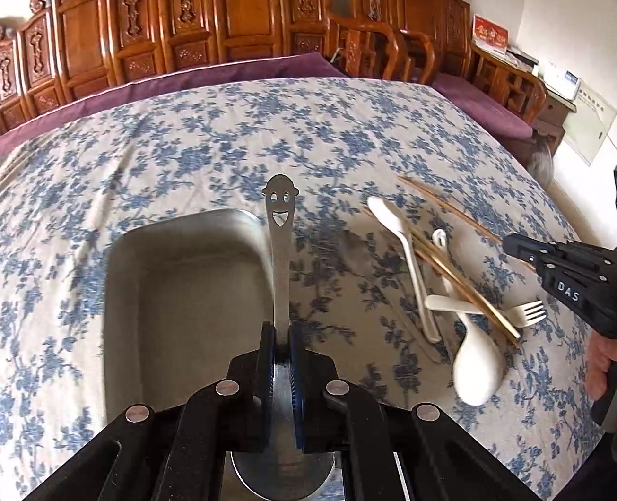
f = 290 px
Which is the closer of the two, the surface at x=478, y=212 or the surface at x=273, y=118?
surface at x=478, y=212

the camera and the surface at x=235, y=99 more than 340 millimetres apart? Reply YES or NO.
YES.

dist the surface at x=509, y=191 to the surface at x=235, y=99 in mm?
496

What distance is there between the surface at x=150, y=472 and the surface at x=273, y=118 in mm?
460

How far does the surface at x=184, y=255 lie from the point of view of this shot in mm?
238

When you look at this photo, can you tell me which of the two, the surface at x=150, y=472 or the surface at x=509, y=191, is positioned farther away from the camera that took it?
surface at x=509, y=191

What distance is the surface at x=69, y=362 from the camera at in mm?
173

